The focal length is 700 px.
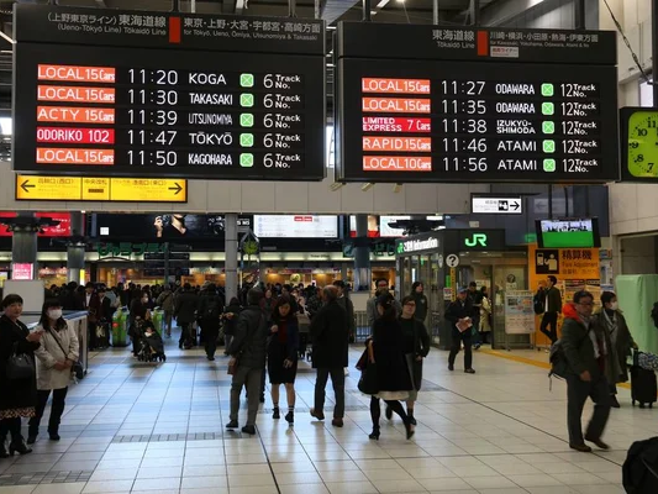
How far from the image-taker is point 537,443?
23.2 feet

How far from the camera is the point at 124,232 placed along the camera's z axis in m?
35.0

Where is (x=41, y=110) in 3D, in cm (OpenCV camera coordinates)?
(-238, -113, 570)

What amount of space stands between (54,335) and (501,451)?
460cm

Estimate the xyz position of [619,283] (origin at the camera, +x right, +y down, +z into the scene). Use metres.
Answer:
(5.40, 0.68, 13.09)

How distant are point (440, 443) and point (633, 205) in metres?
9.23

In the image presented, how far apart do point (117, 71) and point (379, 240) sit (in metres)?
26.8

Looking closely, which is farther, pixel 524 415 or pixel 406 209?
pixel 406 209

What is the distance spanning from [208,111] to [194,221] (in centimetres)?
3017

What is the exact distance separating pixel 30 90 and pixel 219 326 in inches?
396

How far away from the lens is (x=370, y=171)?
604cm

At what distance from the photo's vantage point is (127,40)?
5.72m

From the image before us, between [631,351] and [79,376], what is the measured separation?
8048 mm

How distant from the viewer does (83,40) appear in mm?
5676

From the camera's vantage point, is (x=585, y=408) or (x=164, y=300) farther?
(x=164, y=300)

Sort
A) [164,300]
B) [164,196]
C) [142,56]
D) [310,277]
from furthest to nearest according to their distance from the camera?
1. [310,277]
2. [164,300]
3. [164,196]
4. [142,56]

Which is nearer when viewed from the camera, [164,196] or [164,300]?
[164,196]

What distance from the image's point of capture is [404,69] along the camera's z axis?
6096mm

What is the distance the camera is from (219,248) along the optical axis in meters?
34.8

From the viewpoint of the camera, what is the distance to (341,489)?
548 cm

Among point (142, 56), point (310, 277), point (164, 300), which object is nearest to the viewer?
point (142, 56)

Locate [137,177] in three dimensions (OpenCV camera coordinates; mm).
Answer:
(-1626, -593, 5873)

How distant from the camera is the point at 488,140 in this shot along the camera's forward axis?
20.8 feet
